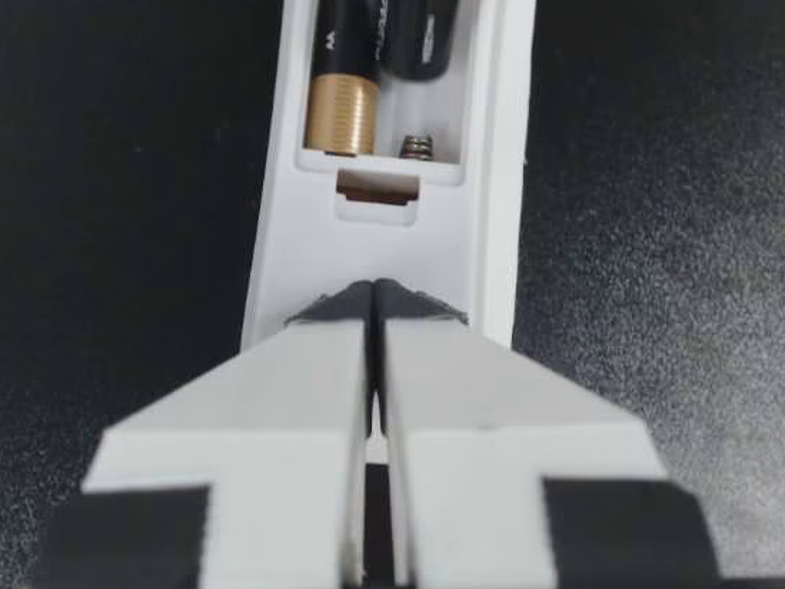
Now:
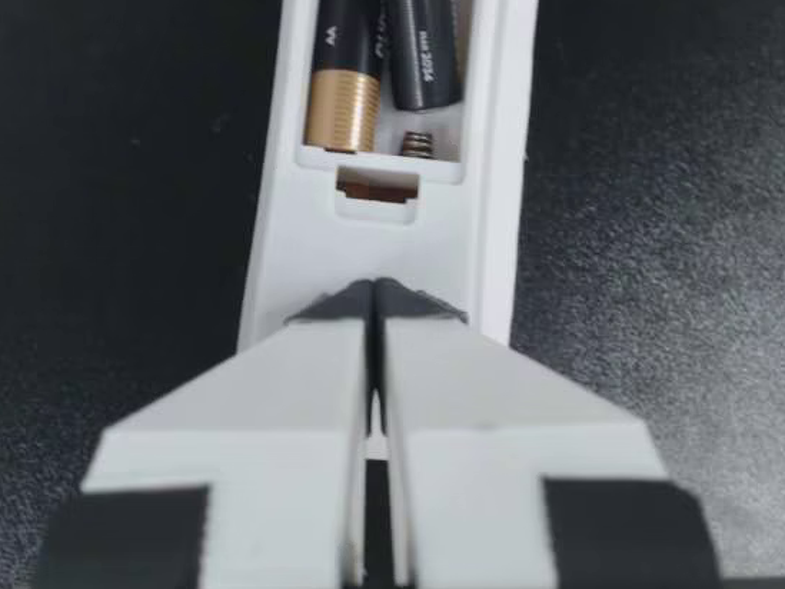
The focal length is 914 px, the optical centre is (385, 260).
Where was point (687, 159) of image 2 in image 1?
[686, 162]
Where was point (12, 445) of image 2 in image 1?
[14, 454]
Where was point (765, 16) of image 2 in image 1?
[763, 19]
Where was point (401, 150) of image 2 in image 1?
[401, 153]
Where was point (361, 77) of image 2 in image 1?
[360, 81]
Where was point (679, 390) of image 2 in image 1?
[683, 394]
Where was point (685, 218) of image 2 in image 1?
[686, 220]
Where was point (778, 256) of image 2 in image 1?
[780, 258]
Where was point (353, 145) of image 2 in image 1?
[354, 148]
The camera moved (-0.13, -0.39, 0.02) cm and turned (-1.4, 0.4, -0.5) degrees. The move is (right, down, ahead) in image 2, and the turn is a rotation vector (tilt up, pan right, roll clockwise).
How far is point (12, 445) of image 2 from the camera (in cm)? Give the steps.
Same point in image 1: (14, 454)
Lens distortion: small
Corrected for the turn = (14, 454) rotated by (1.4, -0.4, 0.5) degrees = (7, 428)
Parallax in y = 428 - 445 = -17 px
Pixels from centre = 428 - 260 = 168 px
Depth = (focal length · move down - pixels from centre · move ahead) / parallax = (914 · (-0.39) - 168 · 0.02) / (-17) = (-356.46 - 3.36) / (-17) = -359.82 / (-17) = 21.2 cm
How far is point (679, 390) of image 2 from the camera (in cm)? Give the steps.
Same point in image 1: (683, 394)
Lens distortion: small
Corrected for the turn = (683, 394) rotated by (1.4, -0.4, 0.5) degrees = (674, 374)
Parallax in y = 374 - 390 = -16 px
Pixels from centre = 374 - 260 = 114 px
Depth = (focal length · move down - pixels from centre · move ahead) / parallax = (914 · (-0.39) - 114 · 0.02) / (-16) = (-356.46 - 2.28) / (-16) = -358.74 / (-16) = 22.4 cm
